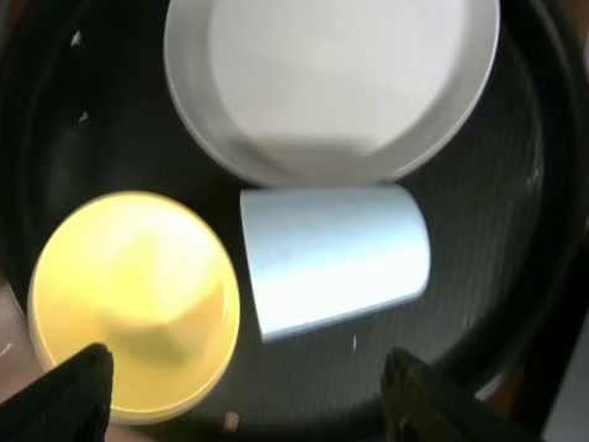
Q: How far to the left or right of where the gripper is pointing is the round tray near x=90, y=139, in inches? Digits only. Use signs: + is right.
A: -4.2
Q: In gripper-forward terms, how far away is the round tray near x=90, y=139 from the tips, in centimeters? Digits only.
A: 19.9
